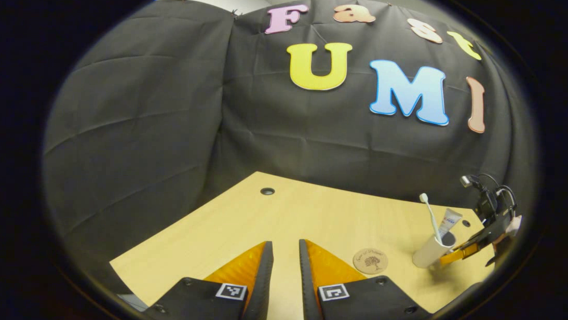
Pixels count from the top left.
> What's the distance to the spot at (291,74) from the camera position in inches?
About 34.4 inches.
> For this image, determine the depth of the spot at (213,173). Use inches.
About 46.7 inches.
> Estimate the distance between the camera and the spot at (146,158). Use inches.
About 27.5 inches.
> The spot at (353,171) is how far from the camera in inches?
About 32.5 inches.
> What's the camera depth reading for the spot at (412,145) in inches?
About 26.0 inches.
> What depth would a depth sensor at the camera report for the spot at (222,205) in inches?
About 23.1 inches.
